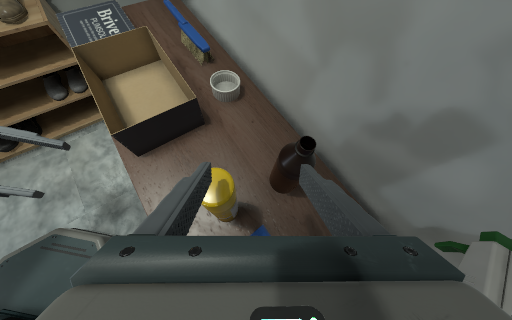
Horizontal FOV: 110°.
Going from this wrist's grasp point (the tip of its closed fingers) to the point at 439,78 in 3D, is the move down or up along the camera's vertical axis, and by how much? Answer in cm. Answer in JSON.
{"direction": "up", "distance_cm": 11.8}

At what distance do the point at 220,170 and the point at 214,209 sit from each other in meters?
0.054

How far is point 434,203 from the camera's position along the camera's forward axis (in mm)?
316

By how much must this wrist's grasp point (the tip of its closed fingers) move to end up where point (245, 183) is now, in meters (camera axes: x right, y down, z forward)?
(-0.027, 0.046, 0.259)

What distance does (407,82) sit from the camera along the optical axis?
259mm

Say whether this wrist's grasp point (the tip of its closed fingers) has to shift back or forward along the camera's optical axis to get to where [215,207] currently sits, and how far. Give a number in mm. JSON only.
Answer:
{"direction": "forward", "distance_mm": 28}

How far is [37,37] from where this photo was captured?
1.110 m

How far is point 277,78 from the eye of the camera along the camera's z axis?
0.509 metres

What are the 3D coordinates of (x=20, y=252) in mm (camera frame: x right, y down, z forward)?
(-1093, 429, 840)

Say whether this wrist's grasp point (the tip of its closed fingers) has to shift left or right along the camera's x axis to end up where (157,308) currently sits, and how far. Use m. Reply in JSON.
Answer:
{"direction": "left", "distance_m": 0.026}

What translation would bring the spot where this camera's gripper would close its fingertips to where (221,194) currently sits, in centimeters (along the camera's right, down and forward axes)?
(-4.5, 3.0, 2.9)

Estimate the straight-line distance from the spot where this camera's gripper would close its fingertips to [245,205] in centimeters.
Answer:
25.7

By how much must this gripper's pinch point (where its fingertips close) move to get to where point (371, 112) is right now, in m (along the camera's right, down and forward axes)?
(0.209, -0.101, 0.120)

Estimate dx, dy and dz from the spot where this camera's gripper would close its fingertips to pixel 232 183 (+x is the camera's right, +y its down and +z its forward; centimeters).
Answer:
(-3.2, 1.7, 3.6)

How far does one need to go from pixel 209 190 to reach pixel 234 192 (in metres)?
0.035

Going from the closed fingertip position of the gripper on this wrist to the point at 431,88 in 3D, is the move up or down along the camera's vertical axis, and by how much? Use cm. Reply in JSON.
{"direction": "up", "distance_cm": 11.0}

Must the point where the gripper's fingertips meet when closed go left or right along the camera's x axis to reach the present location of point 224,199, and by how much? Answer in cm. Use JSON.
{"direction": "left", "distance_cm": 4.1}

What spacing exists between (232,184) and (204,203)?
0.043 meters

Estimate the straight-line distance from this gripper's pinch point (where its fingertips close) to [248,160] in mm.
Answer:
287

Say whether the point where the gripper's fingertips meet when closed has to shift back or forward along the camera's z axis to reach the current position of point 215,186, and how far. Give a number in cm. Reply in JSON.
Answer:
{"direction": "forward", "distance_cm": 3.3}
